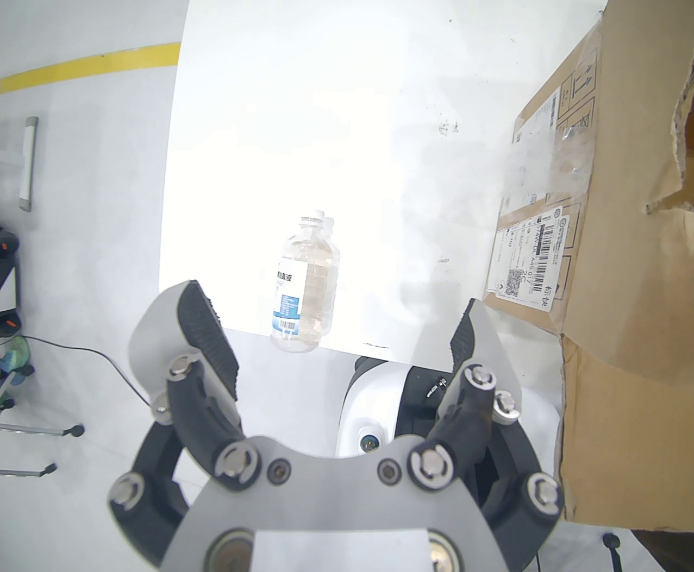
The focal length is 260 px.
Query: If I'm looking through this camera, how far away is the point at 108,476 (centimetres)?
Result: 122.1 centimetres
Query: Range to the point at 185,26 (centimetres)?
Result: 36.3 centimetres
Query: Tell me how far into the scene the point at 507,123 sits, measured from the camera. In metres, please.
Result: 0.318 metres
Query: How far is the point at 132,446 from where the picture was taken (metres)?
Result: 1.180 metres
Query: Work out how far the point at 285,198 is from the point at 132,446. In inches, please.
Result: 62.0 inches
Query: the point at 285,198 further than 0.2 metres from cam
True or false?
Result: true
